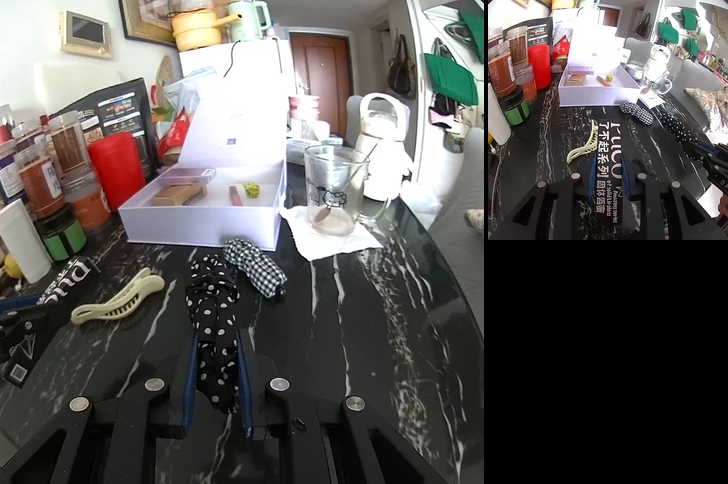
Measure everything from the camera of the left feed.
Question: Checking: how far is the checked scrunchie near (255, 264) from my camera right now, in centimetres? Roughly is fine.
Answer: 25 centimetres.

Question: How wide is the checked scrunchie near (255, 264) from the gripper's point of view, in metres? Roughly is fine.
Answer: 0.03 metres.

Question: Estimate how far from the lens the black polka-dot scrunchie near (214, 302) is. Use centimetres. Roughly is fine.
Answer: 13 centimetres.

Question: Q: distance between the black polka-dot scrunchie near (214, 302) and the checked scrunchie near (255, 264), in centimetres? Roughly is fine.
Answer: 13 centimetres.

